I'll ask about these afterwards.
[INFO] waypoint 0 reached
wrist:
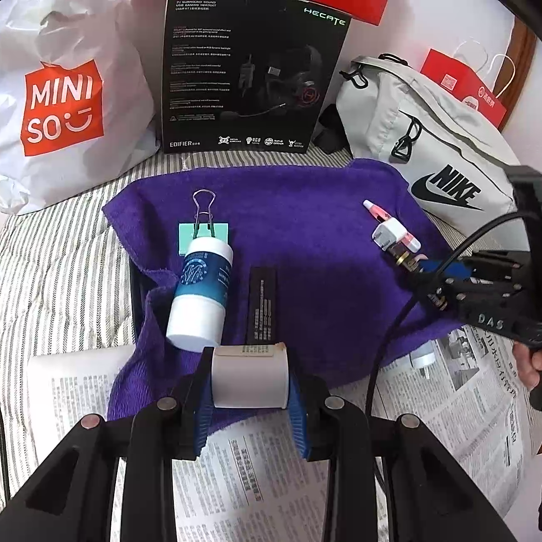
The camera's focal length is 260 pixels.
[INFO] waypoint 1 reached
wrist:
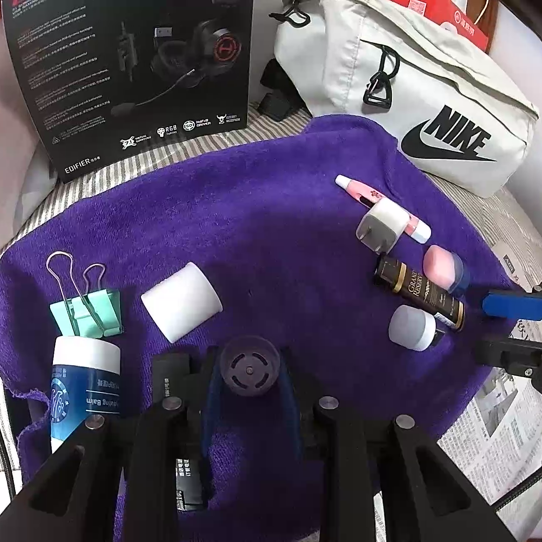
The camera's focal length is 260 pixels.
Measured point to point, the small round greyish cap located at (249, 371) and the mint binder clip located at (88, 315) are 9.1 centimetres apart.
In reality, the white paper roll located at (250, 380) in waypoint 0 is 3.1 centimetres wide.
